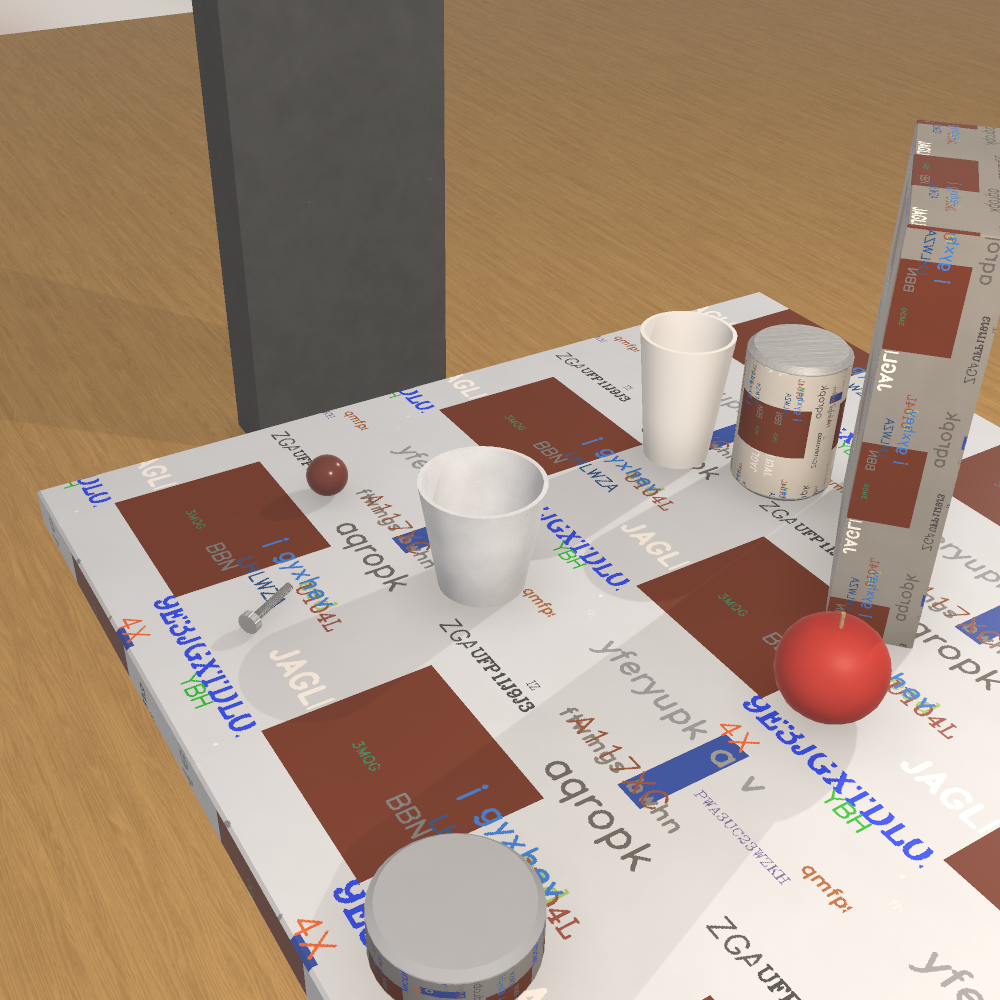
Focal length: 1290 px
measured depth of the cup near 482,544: 31.1 inches
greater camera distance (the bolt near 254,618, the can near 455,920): The bolt
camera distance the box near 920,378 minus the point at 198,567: -6.1 inches
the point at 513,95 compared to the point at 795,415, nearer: The point at 795,415
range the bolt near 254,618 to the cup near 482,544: 5.9 inches
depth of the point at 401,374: 97.7 inches
